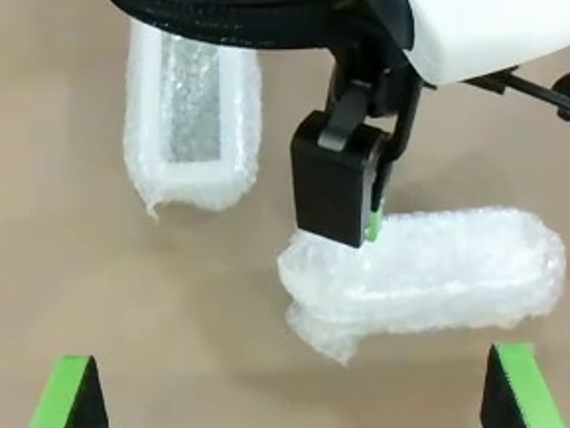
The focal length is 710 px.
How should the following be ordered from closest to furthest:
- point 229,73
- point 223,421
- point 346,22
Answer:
point 346,22, point 223,421, point 229,73

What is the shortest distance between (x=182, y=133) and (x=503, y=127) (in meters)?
0.255

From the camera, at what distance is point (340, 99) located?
240 mm

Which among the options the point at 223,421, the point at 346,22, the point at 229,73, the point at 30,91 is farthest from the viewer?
the point at 30,91

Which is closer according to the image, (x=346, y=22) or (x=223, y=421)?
(x=346, y=22)

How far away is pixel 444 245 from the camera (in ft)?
1.381

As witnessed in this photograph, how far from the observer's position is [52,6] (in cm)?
57.0

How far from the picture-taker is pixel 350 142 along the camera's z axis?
23.9 centimetres

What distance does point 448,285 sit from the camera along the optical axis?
0.411 m

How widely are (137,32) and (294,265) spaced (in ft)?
0.676

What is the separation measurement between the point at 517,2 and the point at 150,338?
36.9 cm

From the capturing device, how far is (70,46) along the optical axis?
555mm

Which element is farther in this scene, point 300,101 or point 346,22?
point 300,101

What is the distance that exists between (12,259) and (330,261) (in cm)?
22.7

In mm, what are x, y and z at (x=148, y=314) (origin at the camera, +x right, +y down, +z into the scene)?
(-90, 67, 470)

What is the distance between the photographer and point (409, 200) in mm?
518

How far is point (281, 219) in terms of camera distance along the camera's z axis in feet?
1.655

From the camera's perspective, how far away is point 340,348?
46.5 centimetres

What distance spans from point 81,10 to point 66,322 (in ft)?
0.871

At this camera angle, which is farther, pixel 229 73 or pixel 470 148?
pixel 470 148

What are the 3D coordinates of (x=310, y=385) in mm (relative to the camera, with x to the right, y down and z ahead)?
(17, 111, 459)

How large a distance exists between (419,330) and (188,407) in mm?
157

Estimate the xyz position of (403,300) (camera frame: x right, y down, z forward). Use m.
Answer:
(0.068, 0.050, 0.409)
